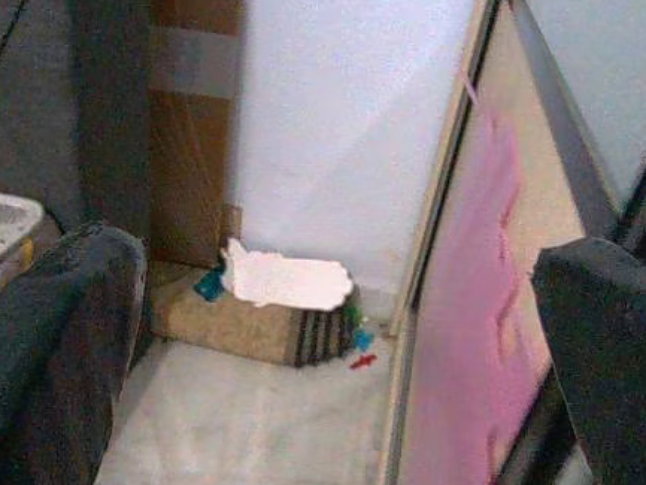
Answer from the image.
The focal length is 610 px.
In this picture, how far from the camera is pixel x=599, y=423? 8.7 centimetres.
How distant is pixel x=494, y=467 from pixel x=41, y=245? 61.9 centimetres.
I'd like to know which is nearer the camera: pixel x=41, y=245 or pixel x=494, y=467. Pixel x=494, y=467.
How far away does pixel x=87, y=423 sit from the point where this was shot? 7.4 centimetres.
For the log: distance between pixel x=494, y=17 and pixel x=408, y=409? 59.9 centimetres.
